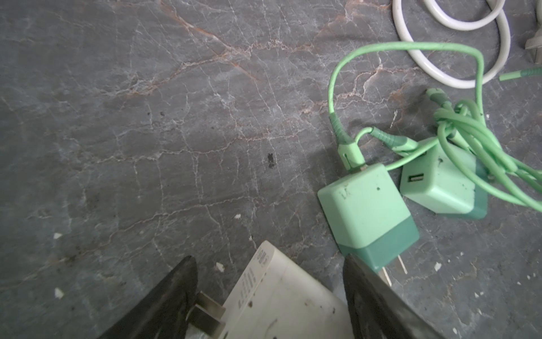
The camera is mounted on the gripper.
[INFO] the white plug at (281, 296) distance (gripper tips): 1.3cm
